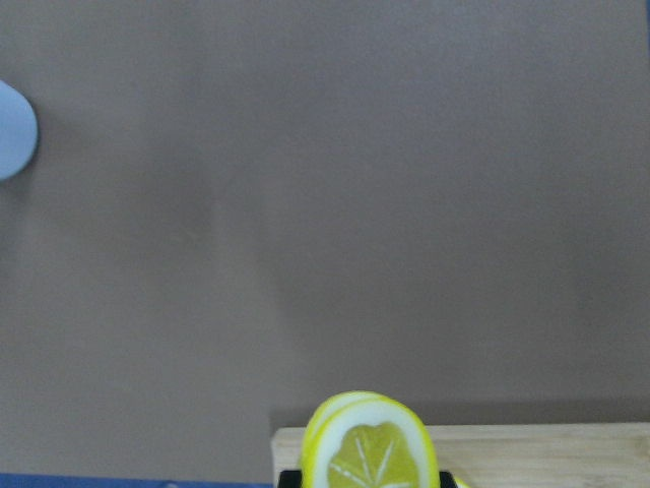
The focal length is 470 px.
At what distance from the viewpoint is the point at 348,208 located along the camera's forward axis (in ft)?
0.865

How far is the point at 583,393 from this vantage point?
0.244 meters

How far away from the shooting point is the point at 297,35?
10.60 inches

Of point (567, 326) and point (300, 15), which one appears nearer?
point (567, 326)

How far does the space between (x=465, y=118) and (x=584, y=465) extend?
184 mm

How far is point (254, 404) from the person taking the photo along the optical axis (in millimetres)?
268

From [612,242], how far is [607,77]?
0.087 meters

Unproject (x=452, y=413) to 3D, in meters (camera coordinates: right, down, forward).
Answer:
(0.068, 0.092, 0.253)

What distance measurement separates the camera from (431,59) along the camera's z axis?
0.849ft

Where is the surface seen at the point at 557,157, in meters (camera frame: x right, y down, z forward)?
(0.123, -0.045, 0.249)

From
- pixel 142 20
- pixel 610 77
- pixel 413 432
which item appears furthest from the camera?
pixel 142 20

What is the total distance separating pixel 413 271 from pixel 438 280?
0.045 ft

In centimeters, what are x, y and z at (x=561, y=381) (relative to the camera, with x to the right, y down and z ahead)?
(12.3, 7.3, 24.6)

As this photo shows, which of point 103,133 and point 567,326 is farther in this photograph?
point 103,133

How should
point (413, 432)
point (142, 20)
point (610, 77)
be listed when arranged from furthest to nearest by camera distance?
point (142, 20) → point (610, 77) → point (413, 432)

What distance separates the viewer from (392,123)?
26.1cm

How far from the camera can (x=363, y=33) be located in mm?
264

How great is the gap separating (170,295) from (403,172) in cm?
15.3

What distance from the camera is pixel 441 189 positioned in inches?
10.13

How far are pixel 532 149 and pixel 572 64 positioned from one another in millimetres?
49

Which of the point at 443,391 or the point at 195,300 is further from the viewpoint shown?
the point at 195,300

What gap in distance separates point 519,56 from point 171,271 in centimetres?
22.9

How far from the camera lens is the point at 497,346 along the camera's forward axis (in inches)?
9.89
